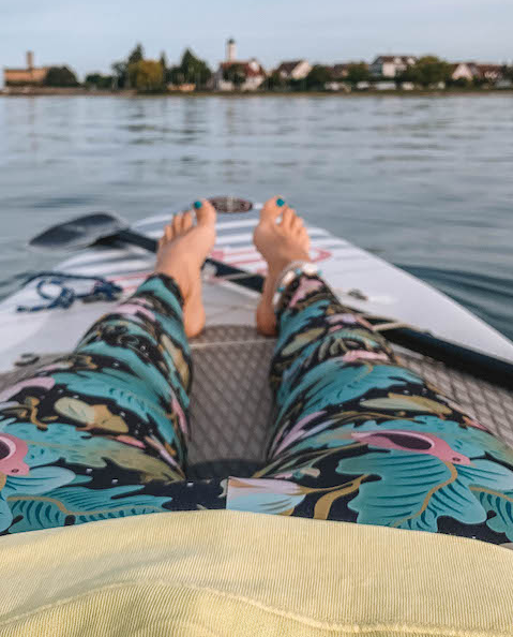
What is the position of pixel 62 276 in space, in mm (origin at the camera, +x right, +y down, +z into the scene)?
(-896, -199, 2682)

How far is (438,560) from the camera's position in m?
0.55

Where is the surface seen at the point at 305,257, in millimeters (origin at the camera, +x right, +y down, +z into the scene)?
(188, -238, 2272)

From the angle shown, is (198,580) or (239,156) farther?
(239,156)

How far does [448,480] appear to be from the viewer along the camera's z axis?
79 cm

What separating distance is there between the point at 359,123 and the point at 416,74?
4684 centimetres

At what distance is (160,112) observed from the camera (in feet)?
98.6

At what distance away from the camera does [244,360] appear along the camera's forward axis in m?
2.01

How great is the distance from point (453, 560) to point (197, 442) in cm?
106

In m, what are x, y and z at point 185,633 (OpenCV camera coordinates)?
(-0.05, 0.21, 0.43)

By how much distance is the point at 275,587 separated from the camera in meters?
0.49

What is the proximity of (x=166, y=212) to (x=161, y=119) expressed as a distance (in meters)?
21.2

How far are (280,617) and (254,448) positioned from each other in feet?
3.55

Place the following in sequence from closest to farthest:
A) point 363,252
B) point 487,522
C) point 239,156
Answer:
1. point 487,522
2. point 363,252
3. point 239,156

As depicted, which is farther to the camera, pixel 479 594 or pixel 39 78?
pixel 39 78

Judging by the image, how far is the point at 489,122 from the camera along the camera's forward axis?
1903 centimetres

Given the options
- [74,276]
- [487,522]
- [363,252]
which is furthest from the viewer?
[363,252]

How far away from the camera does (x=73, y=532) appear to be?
1.84 ft

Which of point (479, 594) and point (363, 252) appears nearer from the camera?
point (479, 594)

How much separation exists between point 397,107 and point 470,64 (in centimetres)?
4873

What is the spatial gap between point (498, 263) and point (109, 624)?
14.7 feet

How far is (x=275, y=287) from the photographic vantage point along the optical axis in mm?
2159

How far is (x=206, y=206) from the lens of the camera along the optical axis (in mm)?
2565
